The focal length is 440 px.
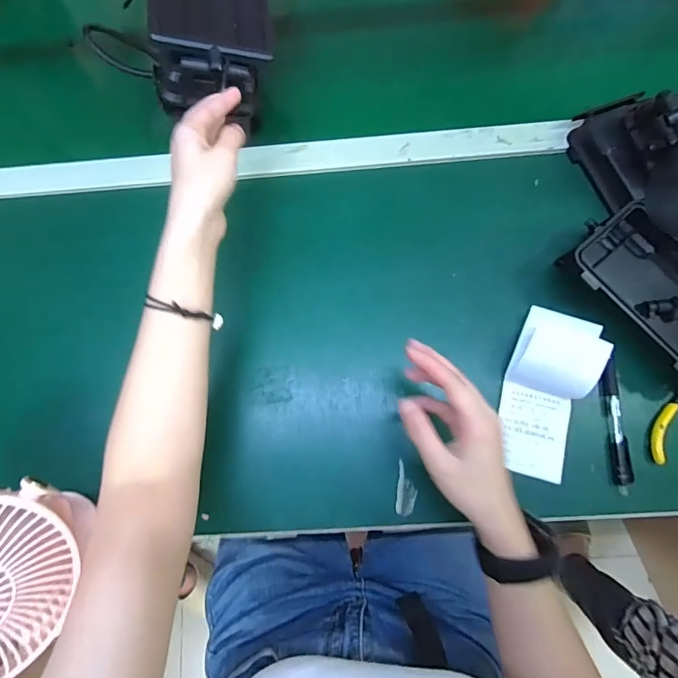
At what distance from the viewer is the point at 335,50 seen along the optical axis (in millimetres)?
961

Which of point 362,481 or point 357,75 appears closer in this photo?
point 362,481

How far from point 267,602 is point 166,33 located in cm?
60.5

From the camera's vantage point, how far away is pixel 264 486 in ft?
1.463

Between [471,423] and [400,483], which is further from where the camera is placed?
[400,483]

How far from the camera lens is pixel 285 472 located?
448 mm

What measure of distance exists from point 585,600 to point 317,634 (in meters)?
0.669

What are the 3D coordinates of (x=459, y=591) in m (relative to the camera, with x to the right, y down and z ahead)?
(0.142, 0.300, 0.542)

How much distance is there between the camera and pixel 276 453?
1.484 feet

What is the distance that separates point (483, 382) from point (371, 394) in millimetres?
117

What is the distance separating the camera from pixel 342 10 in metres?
0.907

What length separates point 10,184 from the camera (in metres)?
0.530

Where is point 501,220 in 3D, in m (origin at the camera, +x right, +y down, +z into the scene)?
(0.188, -0.138, 0.514)

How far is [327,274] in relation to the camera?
50.7 centimetres

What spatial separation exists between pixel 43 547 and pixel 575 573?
3.233ft

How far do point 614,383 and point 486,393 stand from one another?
12.5cm

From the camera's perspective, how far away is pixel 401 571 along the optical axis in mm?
571

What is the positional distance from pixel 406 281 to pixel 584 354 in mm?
189

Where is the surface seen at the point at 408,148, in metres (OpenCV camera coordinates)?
(0.084, -0.232, 0.528)

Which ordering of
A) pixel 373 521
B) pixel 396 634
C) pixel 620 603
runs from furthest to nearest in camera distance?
pixel 620 603 → pixel 396 634 → pixel 373 521

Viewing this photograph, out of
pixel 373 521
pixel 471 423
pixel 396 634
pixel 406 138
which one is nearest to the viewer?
pixel 471 423

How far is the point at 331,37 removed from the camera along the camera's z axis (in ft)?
3.098

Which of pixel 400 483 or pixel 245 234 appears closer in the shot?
pixel 400 483
